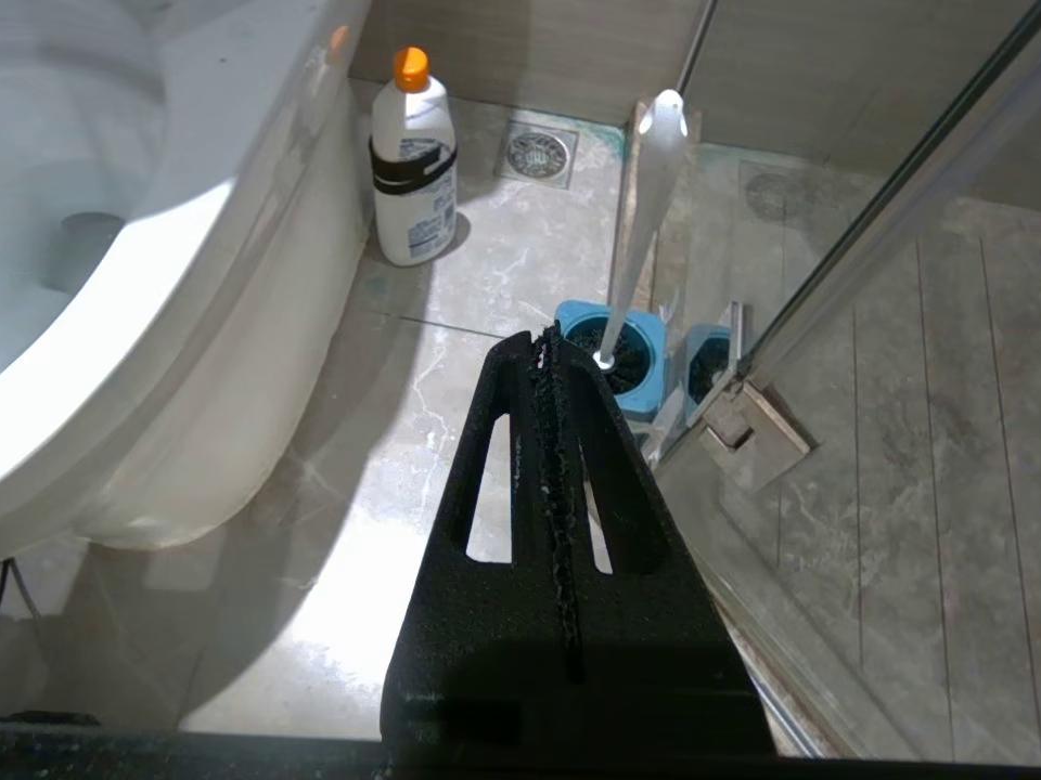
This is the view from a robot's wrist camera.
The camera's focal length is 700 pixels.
Q: how far is the white bottle from the camera along each axis (x right, y down, z forward)? give three numbers in m.
A: (-0.050, -0.242, 0.629)
